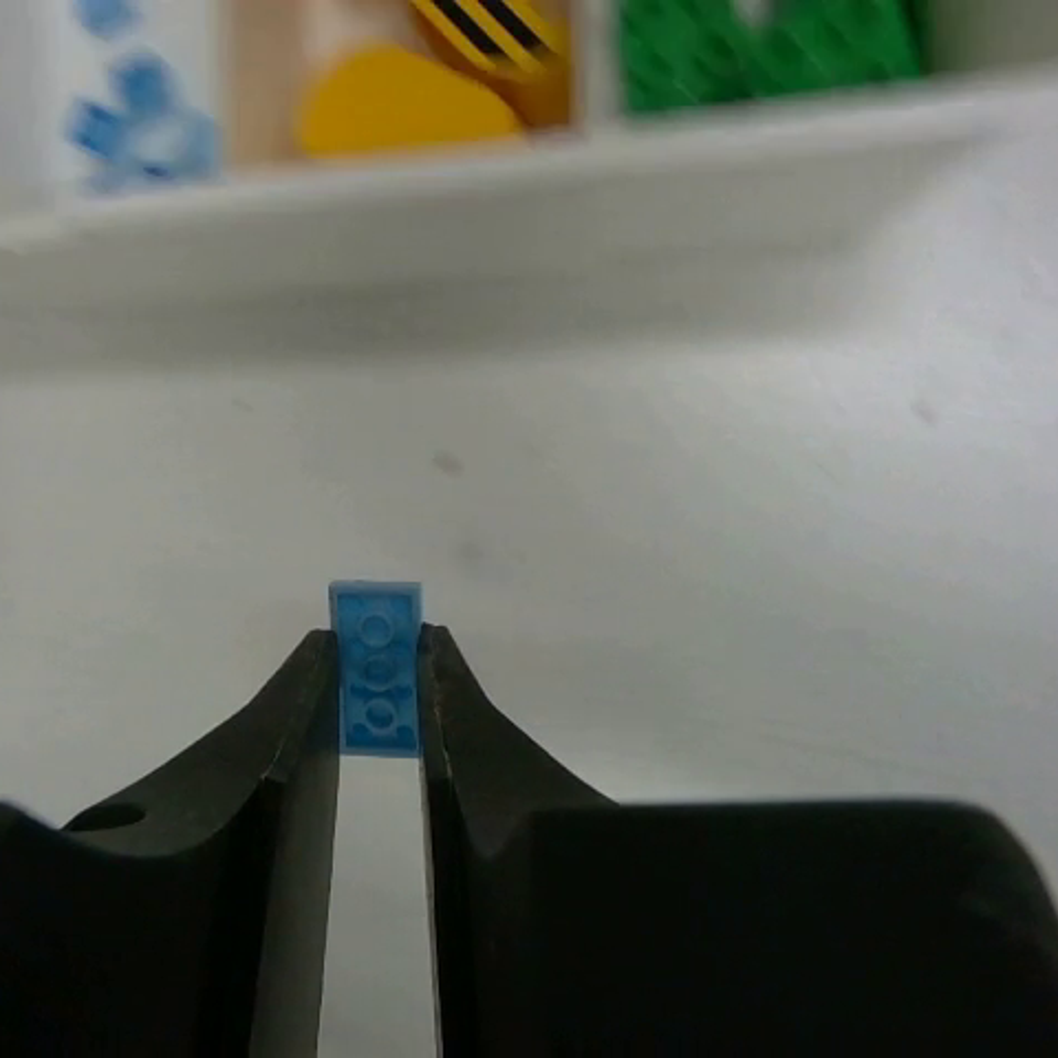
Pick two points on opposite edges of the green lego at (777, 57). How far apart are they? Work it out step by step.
Actual size: about 6.7 cm
Endpoints: (622, 57), (920, 57)
Apparent size = 920 - 622 = 298 px
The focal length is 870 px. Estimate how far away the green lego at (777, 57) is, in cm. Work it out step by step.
Distance from the camera = focal length * actual size / apparent size = 870 * 6.7 / 298 = 19.6 cm
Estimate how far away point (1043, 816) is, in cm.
22.5
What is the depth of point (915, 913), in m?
0.031
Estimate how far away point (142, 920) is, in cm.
4.8
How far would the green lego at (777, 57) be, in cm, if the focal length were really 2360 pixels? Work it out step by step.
Distance from the camera = focal length * actual size / apparent size = 2360 * 6.7 / 298 = 53.1 cm
